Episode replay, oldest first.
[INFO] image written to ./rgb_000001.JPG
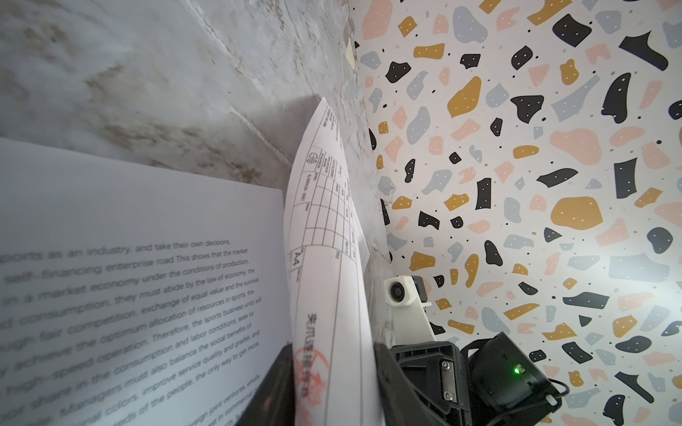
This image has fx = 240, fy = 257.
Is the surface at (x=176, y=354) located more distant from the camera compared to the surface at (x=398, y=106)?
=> no
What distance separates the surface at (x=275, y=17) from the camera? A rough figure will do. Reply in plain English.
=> Close to 21 centimetres.
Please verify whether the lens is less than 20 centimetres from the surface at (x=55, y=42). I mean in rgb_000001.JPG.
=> yes
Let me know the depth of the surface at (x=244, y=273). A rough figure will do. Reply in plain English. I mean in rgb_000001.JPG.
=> Close to 15 centimetres.
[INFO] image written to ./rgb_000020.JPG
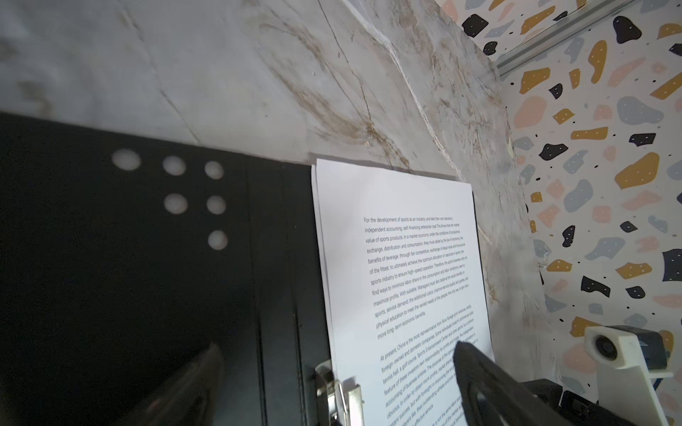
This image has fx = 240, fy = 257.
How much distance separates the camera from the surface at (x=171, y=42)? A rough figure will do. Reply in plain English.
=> It's about 10 centimetres away.
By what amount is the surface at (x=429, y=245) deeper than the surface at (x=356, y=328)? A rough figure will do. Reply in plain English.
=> The gap is 7 centimetres.
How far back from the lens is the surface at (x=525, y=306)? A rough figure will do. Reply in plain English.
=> Estimated at 38 centimetres.
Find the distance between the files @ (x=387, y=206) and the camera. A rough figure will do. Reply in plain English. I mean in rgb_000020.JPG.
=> The camera is 18 centimetres from the files @ (x=387, y=206).
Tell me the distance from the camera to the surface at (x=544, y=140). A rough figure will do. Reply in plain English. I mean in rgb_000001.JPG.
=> 38 centimetres.
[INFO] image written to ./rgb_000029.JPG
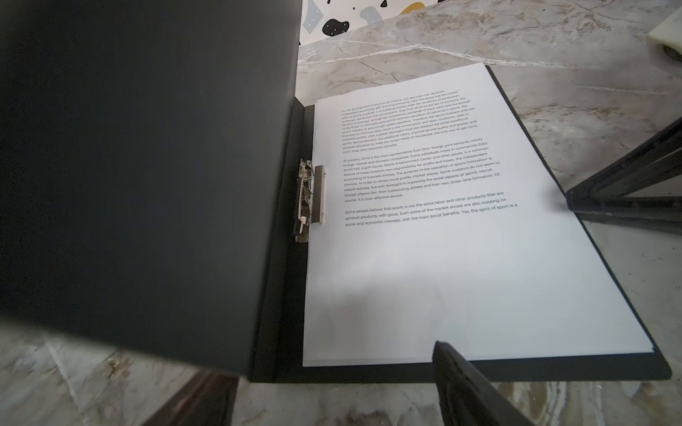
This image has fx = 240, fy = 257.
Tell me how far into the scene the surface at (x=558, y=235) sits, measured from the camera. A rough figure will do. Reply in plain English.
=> The depth is 18 centimetres.
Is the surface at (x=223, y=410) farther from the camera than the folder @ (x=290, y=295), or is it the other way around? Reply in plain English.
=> The folder @ (x=290, y=295) is farther.
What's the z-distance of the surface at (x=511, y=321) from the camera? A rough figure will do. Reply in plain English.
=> Maybe 16 centimetres.
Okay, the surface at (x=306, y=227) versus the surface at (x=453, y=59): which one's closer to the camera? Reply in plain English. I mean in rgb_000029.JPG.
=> It's the surface at (x=306, y=227).
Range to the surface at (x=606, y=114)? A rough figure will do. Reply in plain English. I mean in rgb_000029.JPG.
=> Close to 22 centimetres.
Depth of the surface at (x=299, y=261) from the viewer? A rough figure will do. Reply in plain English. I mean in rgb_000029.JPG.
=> Maybe 21 centimetres.
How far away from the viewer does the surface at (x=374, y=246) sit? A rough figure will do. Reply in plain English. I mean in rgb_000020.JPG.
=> 17 centimetres from the camera.
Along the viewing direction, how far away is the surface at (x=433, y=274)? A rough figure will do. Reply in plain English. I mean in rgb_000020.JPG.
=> 21 centimetres or so.
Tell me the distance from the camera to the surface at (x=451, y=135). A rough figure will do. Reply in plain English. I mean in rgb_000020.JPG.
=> 29 centimetres.
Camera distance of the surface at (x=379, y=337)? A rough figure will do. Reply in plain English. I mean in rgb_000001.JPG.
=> About 35 centimetres.
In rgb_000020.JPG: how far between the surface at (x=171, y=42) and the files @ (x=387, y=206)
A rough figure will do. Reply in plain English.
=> approx 15 centimetres
